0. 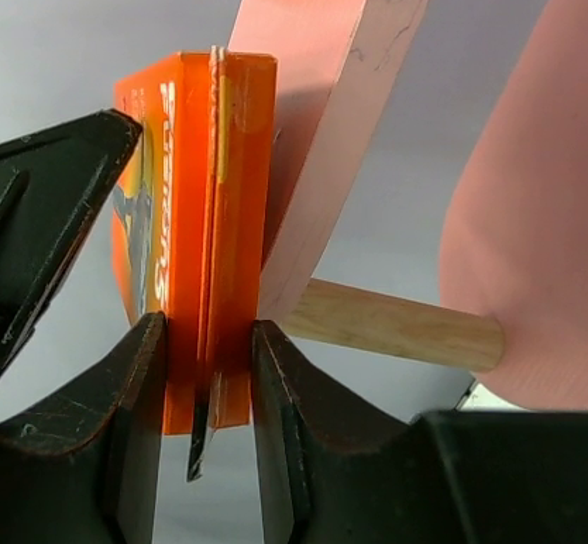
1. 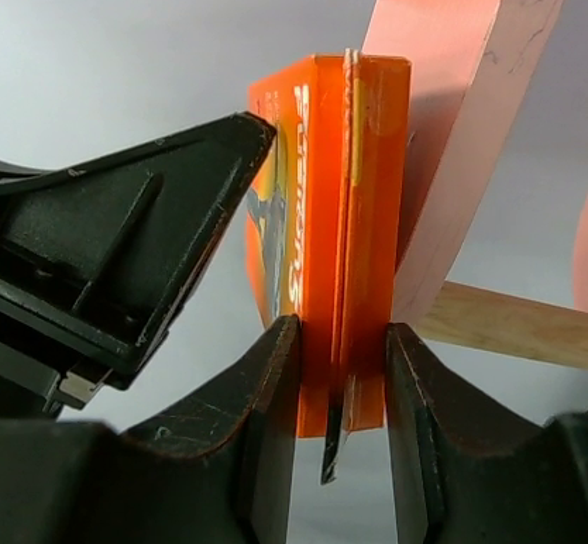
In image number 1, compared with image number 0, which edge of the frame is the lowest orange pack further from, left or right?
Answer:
Left.
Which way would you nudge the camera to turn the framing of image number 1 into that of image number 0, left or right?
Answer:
Right.
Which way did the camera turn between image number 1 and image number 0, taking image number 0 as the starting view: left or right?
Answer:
Left.
